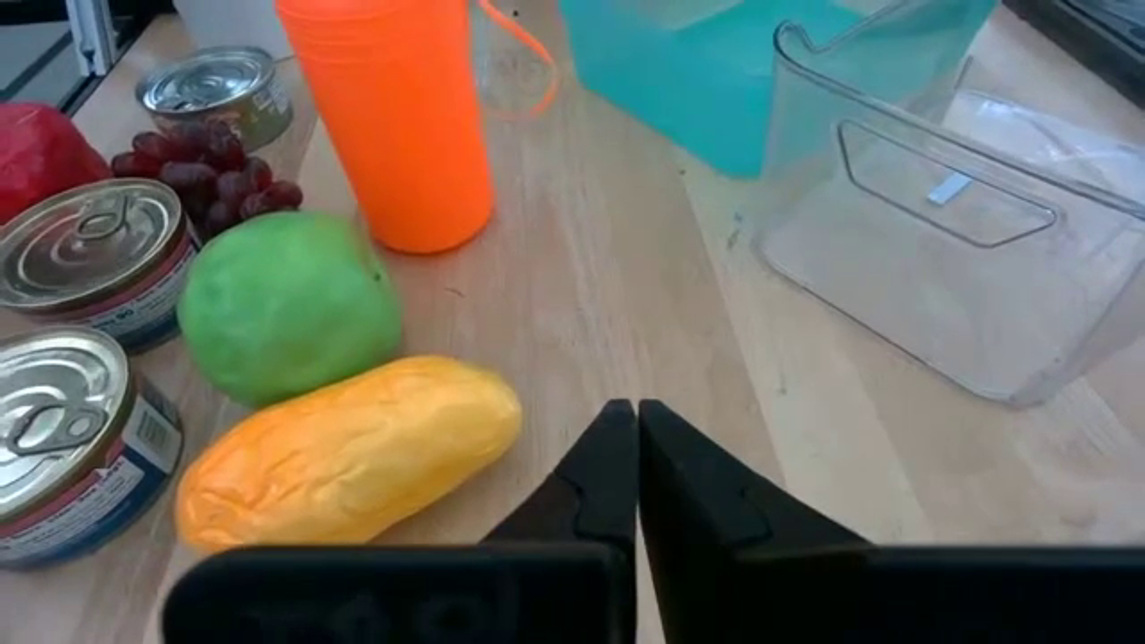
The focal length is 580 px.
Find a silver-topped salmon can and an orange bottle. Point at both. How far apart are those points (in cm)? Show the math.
Silver-topped salmon can: pixel (90, 423), depth ~ 20.6 cm
Orange bottle: pixel (380, 47), depth ~ 22.3 cm
Offset in the image plane ~ 17.4 cm
Depth offset = 22.3 - 20.6 = 1.7 cm
Total distance = sqrt(offset in the image plane**2 + depth offset**2) = sqrt(17.4**2 + 1.7**2) = 17.5 cm
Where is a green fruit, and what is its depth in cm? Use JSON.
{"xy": [288, 305], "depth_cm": 20.5}
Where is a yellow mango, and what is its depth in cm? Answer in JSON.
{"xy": [360, 449], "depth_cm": 18.5}
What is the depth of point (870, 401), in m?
0.243
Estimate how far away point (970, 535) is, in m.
0.207
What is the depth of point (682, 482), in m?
0.071
